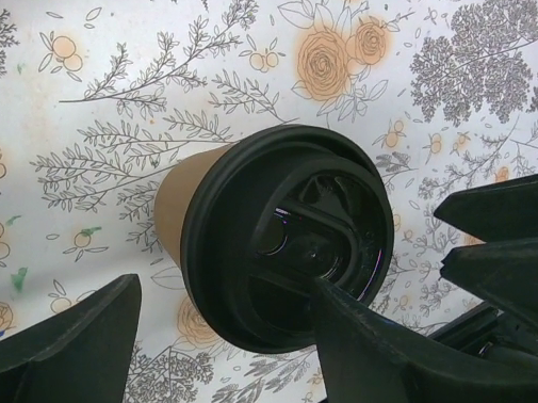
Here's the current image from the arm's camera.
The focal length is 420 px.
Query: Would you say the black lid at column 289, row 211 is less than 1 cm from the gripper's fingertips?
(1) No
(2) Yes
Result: 1
